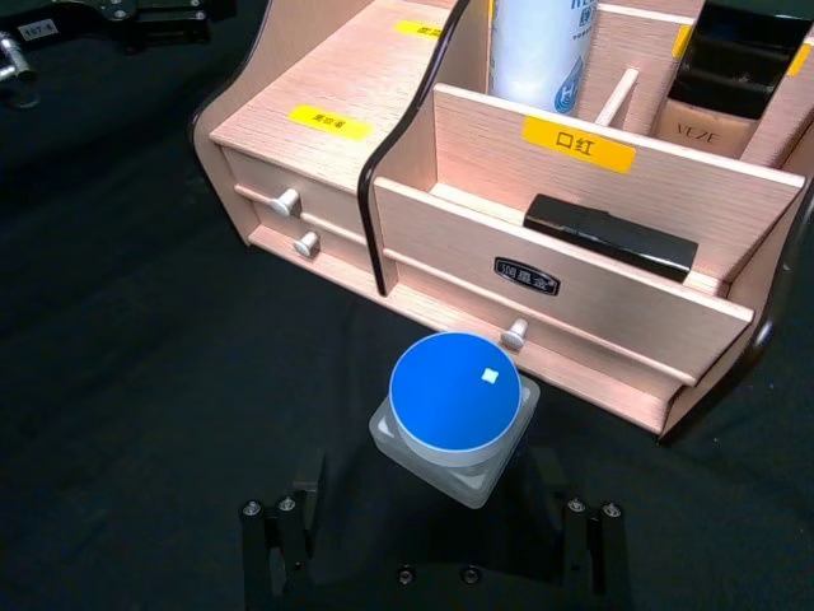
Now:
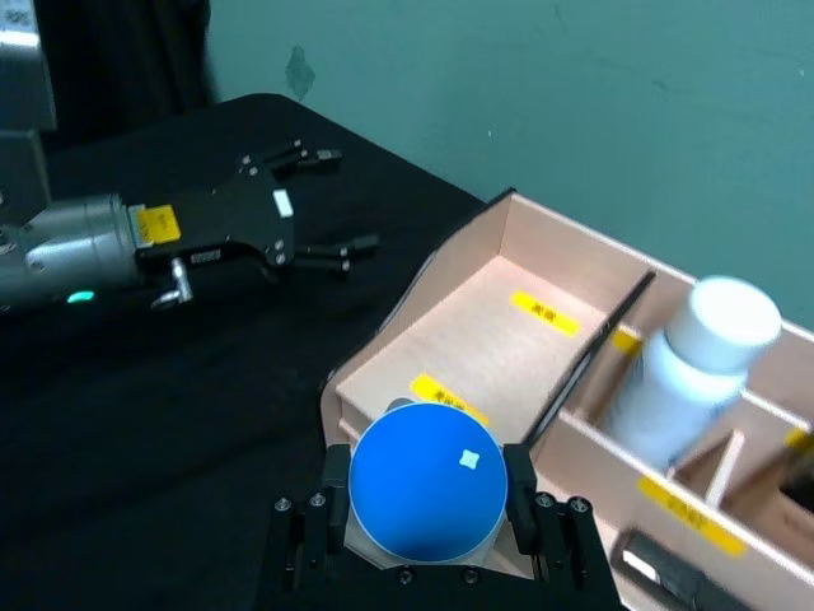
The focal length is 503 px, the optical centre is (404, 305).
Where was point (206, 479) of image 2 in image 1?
[124, 283]
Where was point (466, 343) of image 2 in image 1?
[347, 71]
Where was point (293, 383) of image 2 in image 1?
[201, 189]
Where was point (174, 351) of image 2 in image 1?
[76, 189]
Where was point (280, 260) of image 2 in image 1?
[120, 15]
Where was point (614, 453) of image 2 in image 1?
[492, 103]
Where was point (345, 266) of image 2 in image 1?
[199, 15]
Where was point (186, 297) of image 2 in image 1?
[22, 68]
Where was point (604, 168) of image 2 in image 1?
out of view
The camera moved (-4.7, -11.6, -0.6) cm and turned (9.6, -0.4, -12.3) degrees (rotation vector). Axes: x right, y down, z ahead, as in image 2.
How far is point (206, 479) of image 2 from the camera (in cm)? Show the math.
Same point in image 1: (124, 283)
Lens distortion: small
With the camera's turn undone = (124, 283) rotated by (-9.6, 0.4, 12.3) degrees = (131, 308)
Parallax in y = 308 - 479 = -171 px
Pixels from centre = 308 - 305 = 3 px
Depth = (focal length * move down - pixels from centre * move ahead) / parallax = (503 * (-11.6) - 3 * (-0.6)) / (-171) = (-5834.8 - (-1.8)) / (-171) = -5833 / (-171) = 34.1 cm
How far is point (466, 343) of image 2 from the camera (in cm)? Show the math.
Same point in image 1: (347, 71)
Lens distortion: small
With the camera's turn undone = (347, 71) rotated by (-9.6, 0.4, 12.3) degrees = (393, 161)
Parallax in y = 161 - 343 = -182 px
Pixels from centre = 161 - 305 = -144 px
Depth = (focal length * move down - pixels from centre * move ahead) / parallax = (503 * (-11.6) - (-144) * (-0.6)) / (-182) = (-5834.8 - 86.4) / (-182) = -5921.2 / (-182) = 32.5 cm
